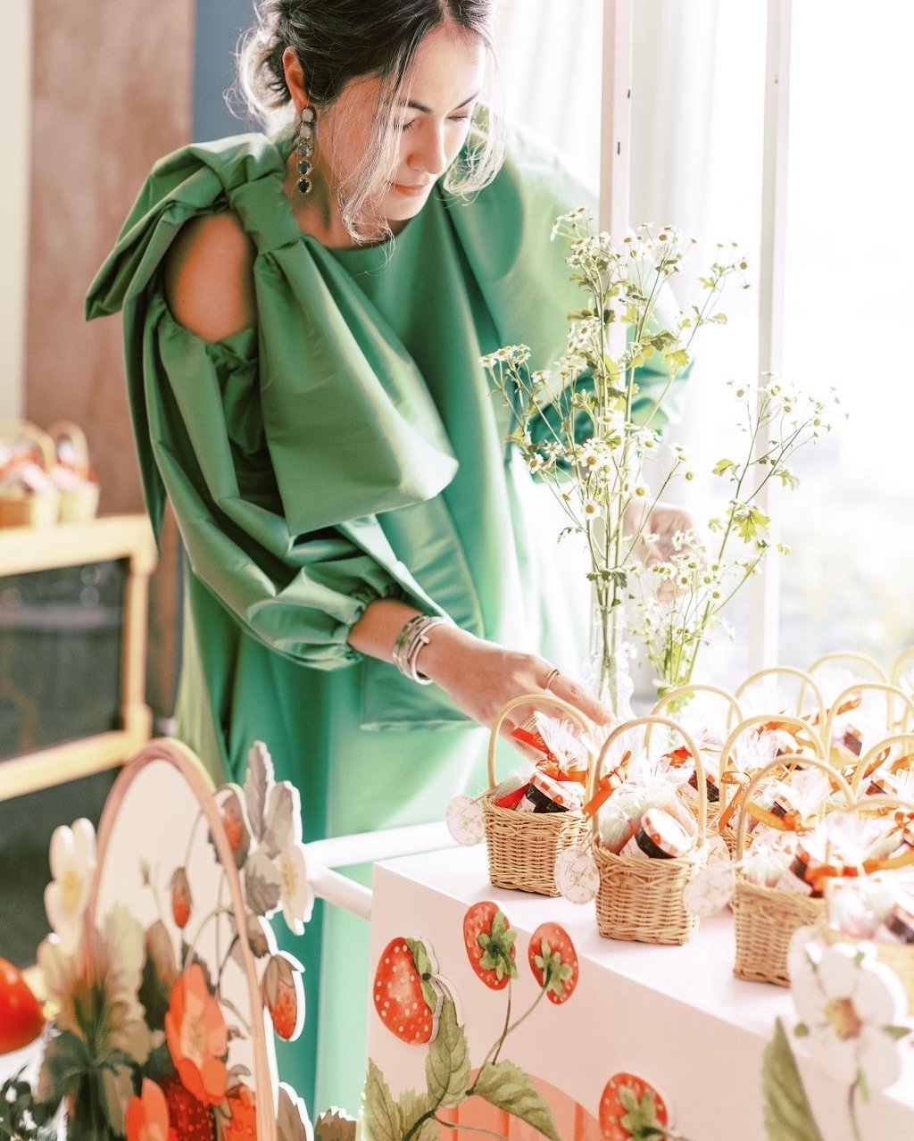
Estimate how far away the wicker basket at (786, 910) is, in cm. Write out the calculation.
Opposite edges: (809, 758), (747, 981)
Physical size ≈ 13.6 cm
Apparent size = √((809 − 747)² + (981 − 758)²) = 231 px
Focal length ≈ 1320 px
Depth = focal length × physical size ÷ apparent size = 1320 × 13.6 ÷ 231 = 77.7 cm
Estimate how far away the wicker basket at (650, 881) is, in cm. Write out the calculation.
Opposite edges: (654, 715), (641, 943)
Physical size ≈ 14.7 cm
Apparent size = √((654 − 641)² + (943 − 715)²) = 228 px
Depth = focal length × physical size ÷ apparent size = 1320 × 14.7 ÷ 228 = 85.1 cm
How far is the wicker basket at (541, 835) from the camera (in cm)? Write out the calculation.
Opposite edges: (536, 694), (533, 893)
Physical size ≈ 14.3 cm
Apparent size = √((536 − 533)² + (893 − 694)²) = 199 px
Depth = focal length × physical size ÷ apparent size = 1320 × 14.3 ÷ 199 = 94.9 cm
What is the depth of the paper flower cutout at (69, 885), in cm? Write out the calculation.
Opposite edges: (82, 818), (66, 952)
Physical size ≈ 12.2 cm
Apparent size = √((82 − 66)² + (952 − 818)²) = 135 px
Depth = focal length × physical size ÷ apparent size = 1320 × 12.2 ÷ 135 = 119.3 cm
